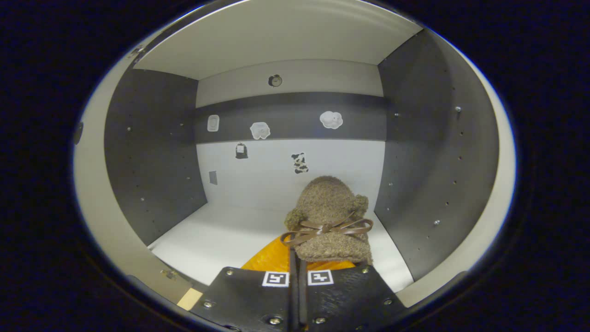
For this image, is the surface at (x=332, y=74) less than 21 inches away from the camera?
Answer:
Yep.
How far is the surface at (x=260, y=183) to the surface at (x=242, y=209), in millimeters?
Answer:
105 millimeters.
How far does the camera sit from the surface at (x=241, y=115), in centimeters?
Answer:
31.7 centimeters.
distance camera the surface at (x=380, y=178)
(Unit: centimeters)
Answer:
32.7 centimeters.
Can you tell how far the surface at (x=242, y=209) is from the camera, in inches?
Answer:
15.0 inches.
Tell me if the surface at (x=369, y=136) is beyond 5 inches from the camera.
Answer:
Yep.
